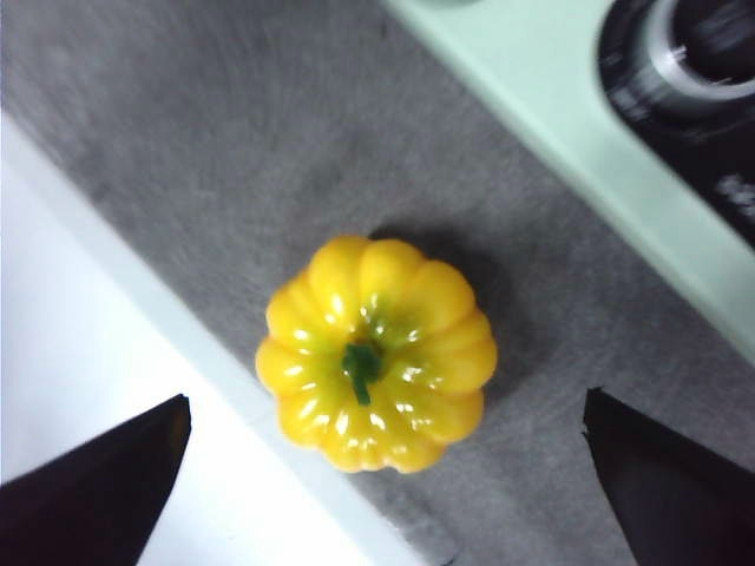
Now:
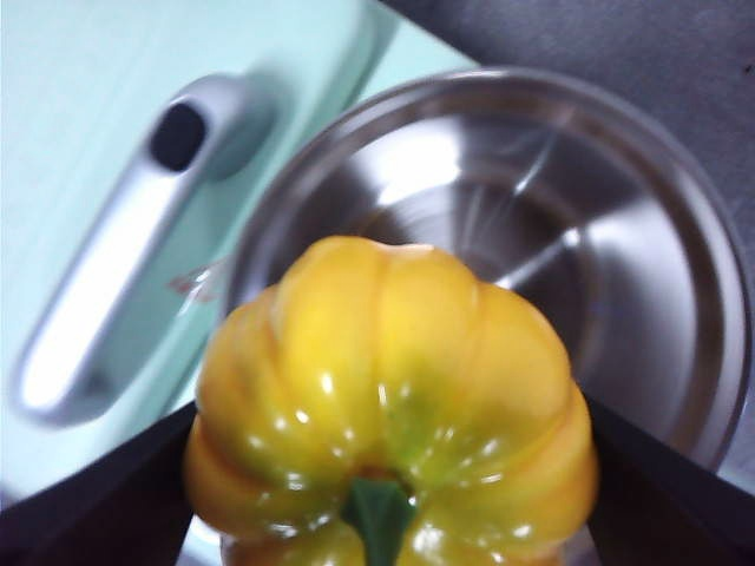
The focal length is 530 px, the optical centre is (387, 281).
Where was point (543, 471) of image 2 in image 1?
moved
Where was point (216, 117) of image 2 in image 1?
out of view
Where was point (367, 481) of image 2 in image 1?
moved
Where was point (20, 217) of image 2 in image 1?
out of view
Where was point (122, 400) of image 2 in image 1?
out of view
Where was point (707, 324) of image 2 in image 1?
out of view
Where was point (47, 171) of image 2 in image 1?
out of view
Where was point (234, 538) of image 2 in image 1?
moved
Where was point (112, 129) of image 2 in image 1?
out of view
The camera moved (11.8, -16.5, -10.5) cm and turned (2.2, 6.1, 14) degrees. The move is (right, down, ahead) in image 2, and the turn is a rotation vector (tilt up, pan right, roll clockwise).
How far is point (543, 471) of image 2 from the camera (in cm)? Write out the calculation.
In image 1: it moved, so can't triangulate
Depth by eye ≈ 8.8 cm
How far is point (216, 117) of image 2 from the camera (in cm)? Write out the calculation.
In image 1: out of view, so can't triangulate
Depth by eye ≈ 16.9 cm
